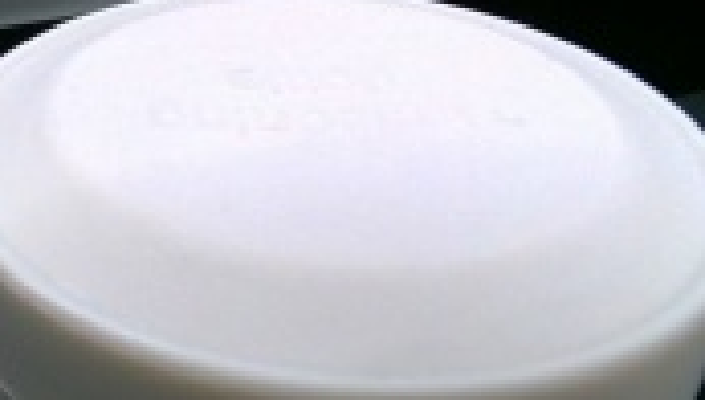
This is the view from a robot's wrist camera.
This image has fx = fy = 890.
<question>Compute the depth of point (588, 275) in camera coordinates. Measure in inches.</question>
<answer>2.5 in</answer>
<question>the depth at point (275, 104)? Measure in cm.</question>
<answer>7.6 cm</answer>
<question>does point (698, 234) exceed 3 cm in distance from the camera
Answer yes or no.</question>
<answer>Yes</answer>
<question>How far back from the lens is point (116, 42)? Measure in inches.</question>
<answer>3.2 in</answer>
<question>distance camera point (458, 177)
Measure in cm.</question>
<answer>7.1 cm</answer>
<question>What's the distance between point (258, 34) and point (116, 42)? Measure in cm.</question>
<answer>1.4 cm</answer>
